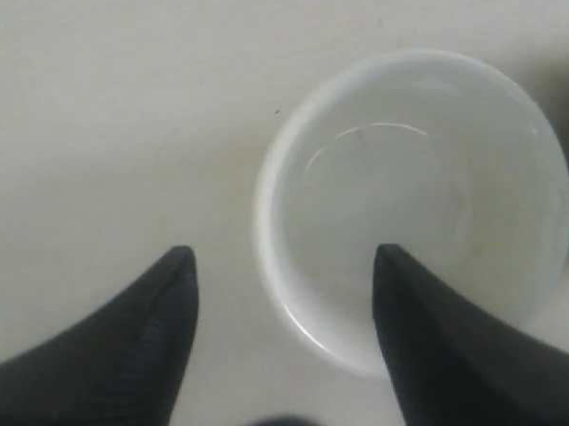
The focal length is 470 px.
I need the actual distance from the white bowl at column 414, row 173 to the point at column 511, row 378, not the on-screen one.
The actual distance between the white bowl at column 414, row 173 and the point at column 511, row 378 is close to 17.1 cm.

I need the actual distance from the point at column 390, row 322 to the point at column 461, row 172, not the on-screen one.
The actual distance between the point at column 390, row 322 and the point at column 461, row 172 is close to 15.2 cm.

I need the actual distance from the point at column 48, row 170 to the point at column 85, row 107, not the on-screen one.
The actual distance between the point at column 48, row 170 and the point at column 85, row 107 is close to 3.2 cm.

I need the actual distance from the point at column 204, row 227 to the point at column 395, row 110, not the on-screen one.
The actual distance between the point at column 204, row 227 and the point at column 395, row 110 is close to 10.6 cm.

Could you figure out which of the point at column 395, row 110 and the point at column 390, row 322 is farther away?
Of the point at column 395, row 110 and the point at column 390, row 322, the more remote from the camera is the point at column 395, row 110.

